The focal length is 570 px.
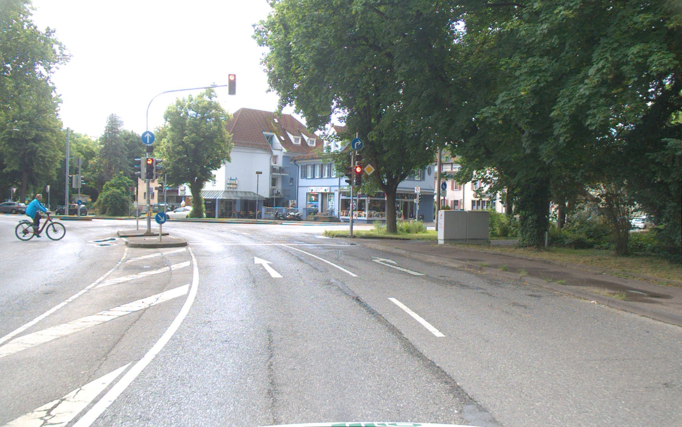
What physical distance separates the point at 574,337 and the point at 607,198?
38.0ft

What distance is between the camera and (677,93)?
14.9 m

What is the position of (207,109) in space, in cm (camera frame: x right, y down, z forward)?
(-1221, -843, 5039)

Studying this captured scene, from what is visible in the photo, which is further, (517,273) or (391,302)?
(517,273)

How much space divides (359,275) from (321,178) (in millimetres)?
56744

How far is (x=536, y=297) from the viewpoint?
9805mm

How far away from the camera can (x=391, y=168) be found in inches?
1246

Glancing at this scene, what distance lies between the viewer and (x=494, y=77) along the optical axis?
17.9 m

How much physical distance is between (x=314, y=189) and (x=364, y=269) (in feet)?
185

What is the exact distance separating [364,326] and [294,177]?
72529mm

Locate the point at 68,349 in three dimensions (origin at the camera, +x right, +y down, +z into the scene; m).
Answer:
(-3.01, 1.43, 6.22)

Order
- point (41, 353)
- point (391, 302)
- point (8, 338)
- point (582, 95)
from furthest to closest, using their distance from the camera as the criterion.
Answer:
point (582, 95), point (391, 302), point (8, 338), point (41, 353)

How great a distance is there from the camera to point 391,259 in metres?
16.8

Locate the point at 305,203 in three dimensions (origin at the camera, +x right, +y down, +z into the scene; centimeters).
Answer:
(-515, -79, 7171)

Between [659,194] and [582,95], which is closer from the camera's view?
[582,95]

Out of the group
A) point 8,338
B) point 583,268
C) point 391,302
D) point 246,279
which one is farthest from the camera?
point 583,268

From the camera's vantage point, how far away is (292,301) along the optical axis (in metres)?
9.37

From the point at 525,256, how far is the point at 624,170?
4204mm

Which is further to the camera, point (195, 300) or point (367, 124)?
point (367, 124)

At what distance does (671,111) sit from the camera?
13.8m

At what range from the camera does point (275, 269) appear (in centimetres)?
1388

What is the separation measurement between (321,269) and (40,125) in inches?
3086

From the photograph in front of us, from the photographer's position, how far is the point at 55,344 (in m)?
6.38
